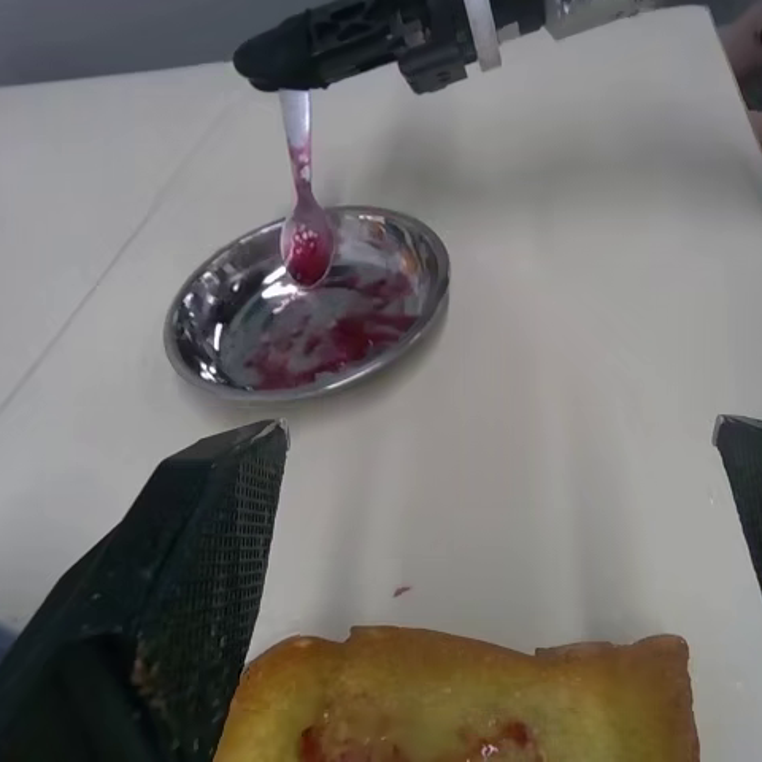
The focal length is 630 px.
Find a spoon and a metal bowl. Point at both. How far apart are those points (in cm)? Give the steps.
Spoon: pixel (305, 237), depth ≈ 32.9 cm
Metal bowl: pixel (250, 334), depth ≈ 31.9 cm
Gap across the image ≈ 5.8 cm
Depth gap = 32.9 - 31.9 = 1.0 cm
Distance = √(gap across the image² + depth gap²) = √(5.8² + 1.0²) = 5.9 cm
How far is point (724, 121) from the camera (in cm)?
39.9
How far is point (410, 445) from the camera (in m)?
0.263
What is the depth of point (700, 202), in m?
0.345
